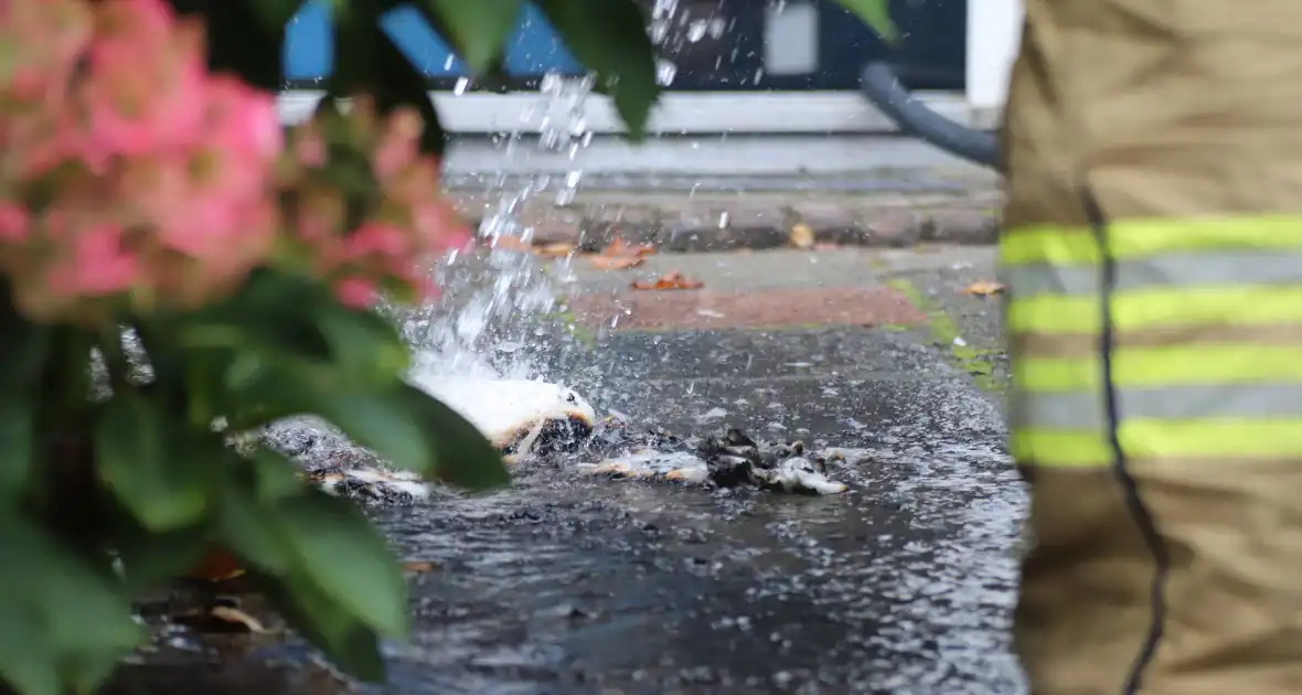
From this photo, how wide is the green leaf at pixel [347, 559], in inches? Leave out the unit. 1.9
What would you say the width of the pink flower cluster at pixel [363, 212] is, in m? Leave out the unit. 0.121
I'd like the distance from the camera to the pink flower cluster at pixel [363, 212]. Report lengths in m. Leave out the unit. 1.321
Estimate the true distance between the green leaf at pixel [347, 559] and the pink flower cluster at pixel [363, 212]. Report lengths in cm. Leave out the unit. 20.5
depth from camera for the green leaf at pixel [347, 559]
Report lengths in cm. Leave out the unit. 131.3
